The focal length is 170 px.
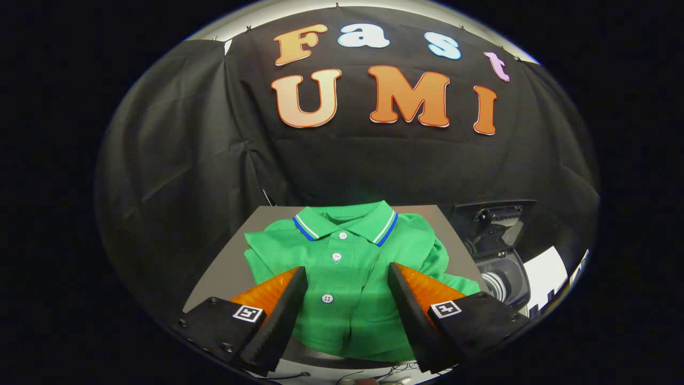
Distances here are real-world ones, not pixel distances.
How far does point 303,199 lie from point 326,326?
960mm

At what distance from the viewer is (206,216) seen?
641 mm

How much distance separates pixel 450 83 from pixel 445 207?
79.3cm

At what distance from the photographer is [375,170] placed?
0.857 meters

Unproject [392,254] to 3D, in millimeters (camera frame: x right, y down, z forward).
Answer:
(45, 61, 161)

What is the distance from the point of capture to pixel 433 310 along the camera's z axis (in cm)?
6.1

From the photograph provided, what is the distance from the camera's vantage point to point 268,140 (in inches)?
32.33

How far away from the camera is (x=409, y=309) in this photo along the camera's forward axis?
0.077 m

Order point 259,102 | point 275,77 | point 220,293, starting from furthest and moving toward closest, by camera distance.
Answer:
point 259,102
point 275,77
point 220,293

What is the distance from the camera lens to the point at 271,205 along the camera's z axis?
101.2cm

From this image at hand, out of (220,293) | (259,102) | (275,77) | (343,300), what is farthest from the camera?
(259,102)

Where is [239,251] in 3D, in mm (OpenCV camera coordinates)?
(-173, 94, 232)

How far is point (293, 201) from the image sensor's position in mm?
1049

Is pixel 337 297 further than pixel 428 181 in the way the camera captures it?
No

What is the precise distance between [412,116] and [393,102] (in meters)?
0.115

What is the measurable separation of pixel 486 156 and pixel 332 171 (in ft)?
2.853

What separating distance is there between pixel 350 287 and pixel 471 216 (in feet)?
1.238

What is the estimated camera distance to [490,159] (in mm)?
718

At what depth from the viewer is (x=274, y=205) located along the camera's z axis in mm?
1037

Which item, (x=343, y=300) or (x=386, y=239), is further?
(x=386, y=239)

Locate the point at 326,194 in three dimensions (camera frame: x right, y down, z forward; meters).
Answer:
(-0.118, -0.036, 0.985)

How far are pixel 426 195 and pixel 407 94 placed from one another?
0.614m

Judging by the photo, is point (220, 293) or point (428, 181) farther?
point (428, 181)
